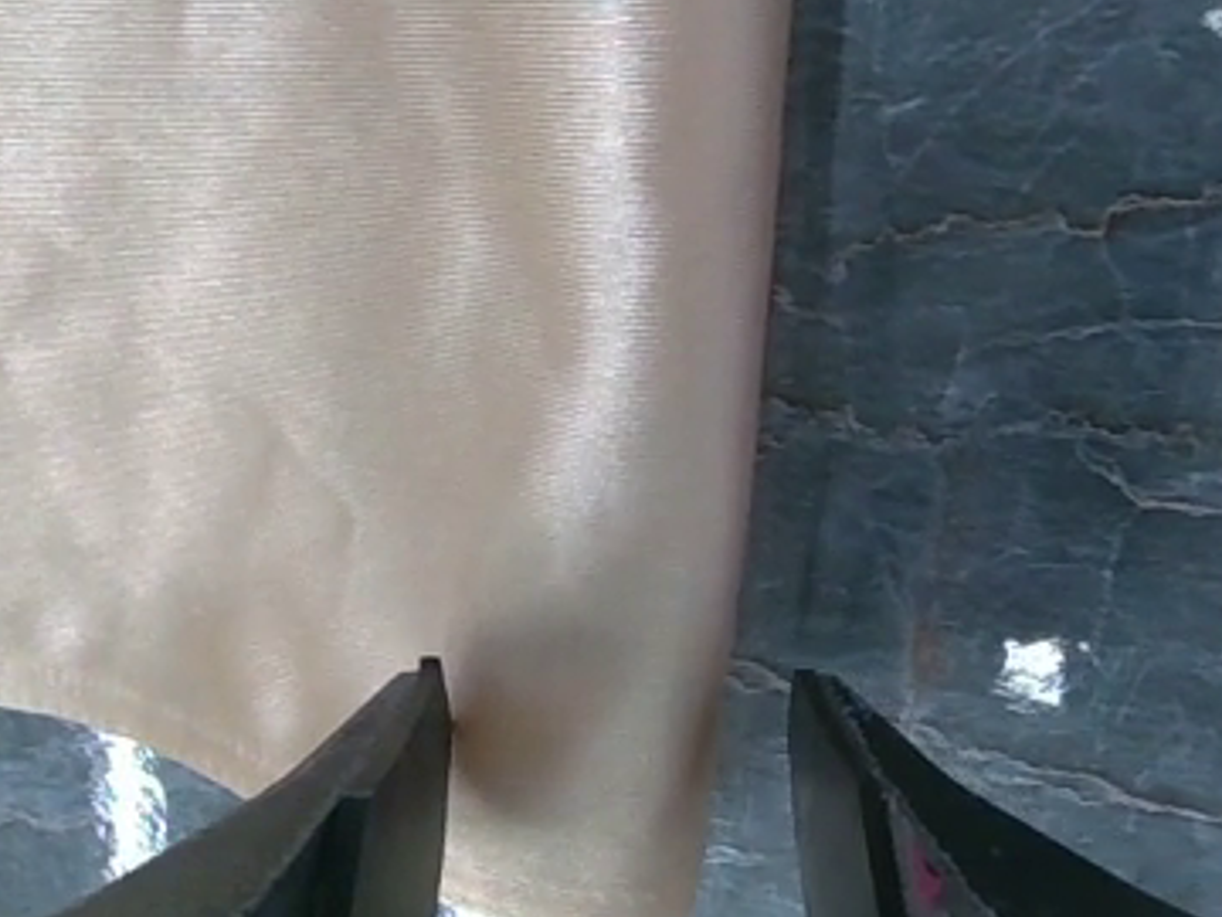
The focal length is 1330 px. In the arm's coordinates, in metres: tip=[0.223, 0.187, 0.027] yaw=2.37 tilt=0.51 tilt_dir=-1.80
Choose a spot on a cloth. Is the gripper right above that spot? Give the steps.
Cloth: at (171, 161)
Going straight down, the gripper lands at: (634, 675)
Offset right in the image ≈ -0.058 m
Offset up in the image ≈ 0.055 m
Image right, in the arm's axes = (cos(yaw), sin(yaw)) = (cos(2.37), sin(2.37)) = (-0.717, 0.697)
Image up, in the arm's axes = (-sin(yaw), cos(yaw)) = (-0.697, -0.717)
Move = offset right × image right + offset up × image up = -0.058 × (-0.717, 0.697) + 0.055 × (-0.697, -0.717) = (0.003, -0.080) m
Goal = tip + move = (0.223, 0.187) + (0.003, -0.080) = (0.226, 0.107) m
Distance to move = √(0.003² + (-0.080)²) = 0.080 m
Lined up (within 0.02 m)? 0.080 ≥ 0.02, so no
